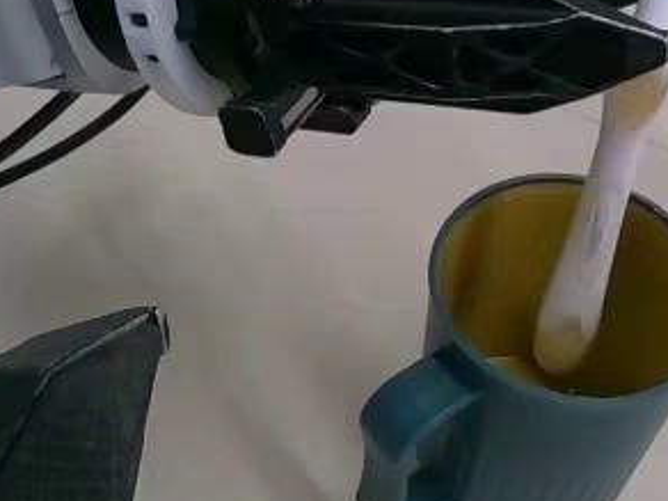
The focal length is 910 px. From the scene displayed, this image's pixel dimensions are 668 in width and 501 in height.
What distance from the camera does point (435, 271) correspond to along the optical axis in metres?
0.24

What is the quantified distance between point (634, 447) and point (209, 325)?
6.46 inches

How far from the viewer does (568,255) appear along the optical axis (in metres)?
0.24

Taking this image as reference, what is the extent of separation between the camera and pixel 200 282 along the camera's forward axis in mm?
351

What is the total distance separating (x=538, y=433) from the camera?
227 millimetres

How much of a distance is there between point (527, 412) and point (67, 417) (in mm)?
161

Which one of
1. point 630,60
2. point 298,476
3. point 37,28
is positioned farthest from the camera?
point 298,476

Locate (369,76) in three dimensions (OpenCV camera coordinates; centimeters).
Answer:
(0.8, -3.7, 19.2)

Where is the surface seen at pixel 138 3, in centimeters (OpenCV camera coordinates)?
(-4.2, -5.4, 20.4)

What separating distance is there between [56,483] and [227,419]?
241mm

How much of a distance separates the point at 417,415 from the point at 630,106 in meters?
0.09

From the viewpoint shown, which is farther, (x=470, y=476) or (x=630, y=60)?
(x=470, y=476)

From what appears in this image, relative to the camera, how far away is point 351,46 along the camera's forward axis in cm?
18.8

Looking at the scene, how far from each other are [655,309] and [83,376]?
201 millimetres

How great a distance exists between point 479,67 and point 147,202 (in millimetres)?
225

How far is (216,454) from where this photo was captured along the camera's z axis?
30.5 centimetres

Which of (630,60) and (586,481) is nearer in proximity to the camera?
(630,60)

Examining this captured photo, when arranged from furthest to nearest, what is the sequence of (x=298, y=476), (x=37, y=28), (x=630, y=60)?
(x=298, y=476), (x=37, y=28), (x=630, y=60)

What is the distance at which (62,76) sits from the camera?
0.809 feet

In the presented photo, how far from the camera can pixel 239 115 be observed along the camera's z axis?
0.637 feet

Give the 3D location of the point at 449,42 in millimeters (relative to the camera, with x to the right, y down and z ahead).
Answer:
(23, -41, 176)

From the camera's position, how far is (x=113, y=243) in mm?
364
